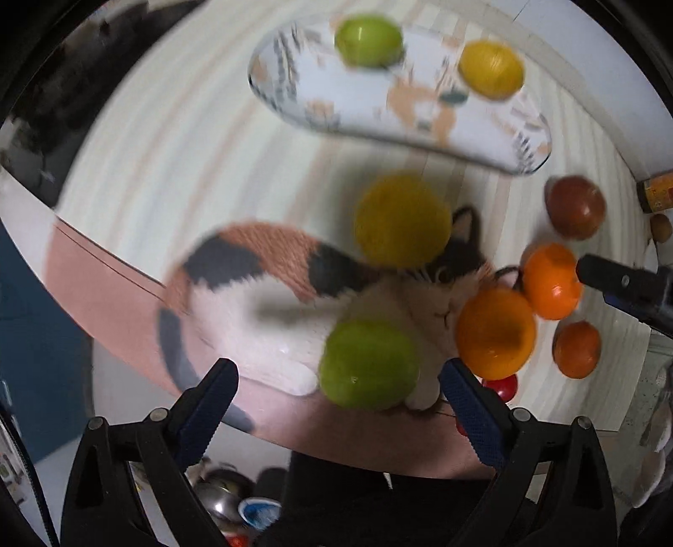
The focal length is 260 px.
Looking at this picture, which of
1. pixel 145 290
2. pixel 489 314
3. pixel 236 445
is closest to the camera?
pixel 489 314

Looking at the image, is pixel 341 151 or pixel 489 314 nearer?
pixel 489 314

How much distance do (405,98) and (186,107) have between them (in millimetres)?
192

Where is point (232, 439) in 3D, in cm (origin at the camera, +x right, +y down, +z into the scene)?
(-46.0, 66.6, 91.3)

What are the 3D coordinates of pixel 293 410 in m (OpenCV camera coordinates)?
(-0.032, 0.088, 0.167)

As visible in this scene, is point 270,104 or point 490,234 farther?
point 490,234

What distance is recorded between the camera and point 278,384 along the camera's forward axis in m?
0.167

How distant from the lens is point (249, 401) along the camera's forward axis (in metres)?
0.166

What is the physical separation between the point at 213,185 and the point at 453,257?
0.183m

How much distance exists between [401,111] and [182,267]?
0.666 ft

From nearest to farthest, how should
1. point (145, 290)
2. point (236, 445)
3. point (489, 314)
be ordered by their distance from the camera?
point (489, 314) < point (145, 290) < point (236, 445)

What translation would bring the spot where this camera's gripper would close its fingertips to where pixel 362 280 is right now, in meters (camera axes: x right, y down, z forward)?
(0.016, -0.039, 0.040)

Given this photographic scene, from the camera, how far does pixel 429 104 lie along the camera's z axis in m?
0.166

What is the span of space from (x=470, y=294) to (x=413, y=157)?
11.1cm

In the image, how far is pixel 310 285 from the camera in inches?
6.63

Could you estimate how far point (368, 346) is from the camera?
12.8 centimetres

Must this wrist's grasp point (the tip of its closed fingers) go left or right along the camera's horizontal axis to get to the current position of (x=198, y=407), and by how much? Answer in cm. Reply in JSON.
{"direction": "left", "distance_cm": 4.6}

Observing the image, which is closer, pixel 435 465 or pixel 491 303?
pixel 491 303

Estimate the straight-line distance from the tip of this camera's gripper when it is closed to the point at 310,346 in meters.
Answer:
0.042

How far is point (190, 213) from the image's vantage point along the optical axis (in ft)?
0.536

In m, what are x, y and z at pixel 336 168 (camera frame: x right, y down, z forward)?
(-0.001, -0.083, 0.169)

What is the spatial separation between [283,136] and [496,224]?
0.592 feet

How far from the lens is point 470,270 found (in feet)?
0.574

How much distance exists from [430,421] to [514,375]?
0.245ft

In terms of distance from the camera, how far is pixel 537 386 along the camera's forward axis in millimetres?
180

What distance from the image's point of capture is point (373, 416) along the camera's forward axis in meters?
0.171

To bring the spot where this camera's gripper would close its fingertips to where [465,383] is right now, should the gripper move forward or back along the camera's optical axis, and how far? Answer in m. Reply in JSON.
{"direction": "back", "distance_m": 0.047}
